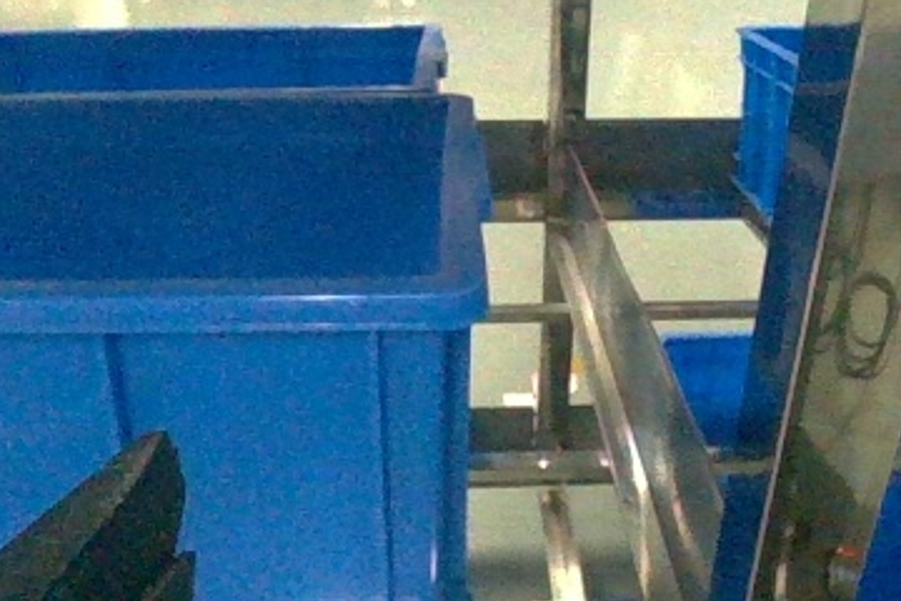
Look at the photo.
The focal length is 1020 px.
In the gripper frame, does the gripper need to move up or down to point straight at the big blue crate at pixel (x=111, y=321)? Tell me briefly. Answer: Move down.
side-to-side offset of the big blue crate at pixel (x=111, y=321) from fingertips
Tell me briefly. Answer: Maybe 15.2 centimeters left.
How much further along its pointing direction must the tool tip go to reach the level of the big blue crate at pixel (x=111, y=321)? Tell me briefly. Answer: Close to 21.8 centimeters.
